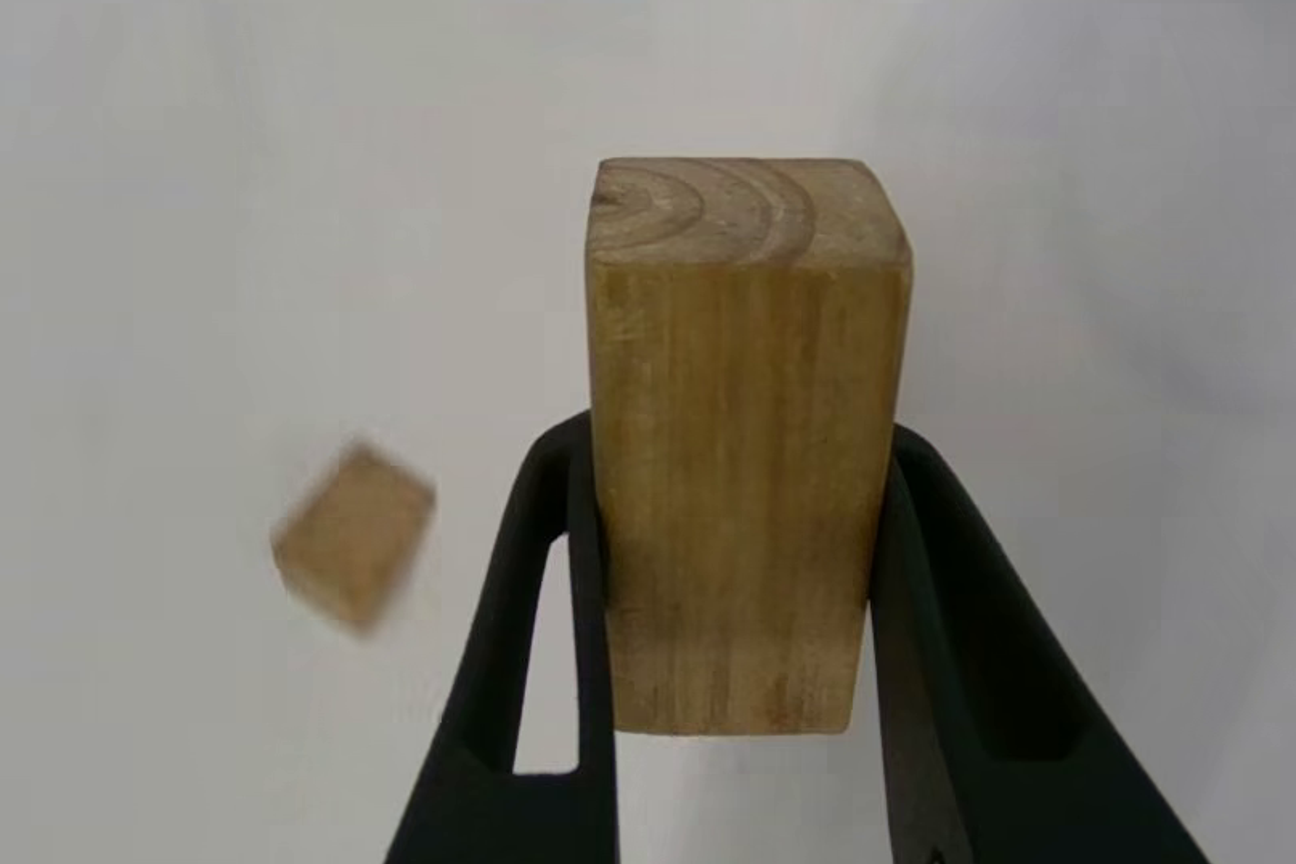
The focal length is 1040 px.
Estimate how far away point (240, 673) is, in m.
0.291
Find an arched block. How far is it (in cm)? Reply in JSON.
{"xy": [745, 448], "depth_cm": 10.2}
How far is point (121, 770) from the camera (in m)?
0.310
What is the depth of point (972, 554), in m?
0.100
